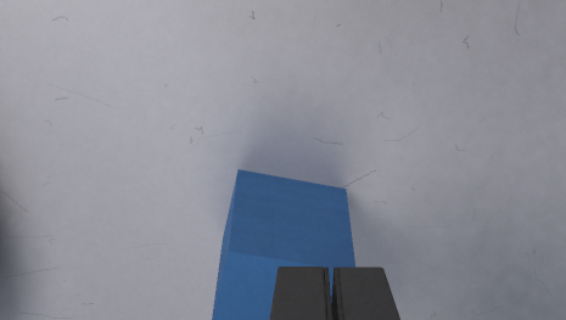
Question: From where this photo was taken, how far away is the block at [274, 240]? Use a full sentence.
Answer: The camera sees the block at [274, 240] at a depth of 0.18 metres.

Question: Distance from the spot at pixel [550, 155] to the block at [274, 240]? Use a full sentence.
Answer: The block at [274, 240] and the spot at pixel [550, 155] are 0.09 metres apart.

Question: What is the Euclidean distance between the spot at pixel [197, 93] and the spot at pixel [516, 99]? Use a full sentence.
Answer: The distance of the spot at pixel [197, 93] from the spot at pixel [516, 99] is about 0.09 metres.

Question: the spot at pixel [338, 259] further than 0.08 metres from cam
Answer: yes

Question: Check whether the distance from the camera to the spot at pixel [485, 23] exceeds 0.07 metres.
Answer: yes

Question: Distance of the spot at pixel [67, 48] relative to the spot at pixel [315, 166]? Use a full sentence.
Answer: The distance separating the spot at pixel [315, 166] and the spot at pixel [67, 48] is roughly 0.08 metres.

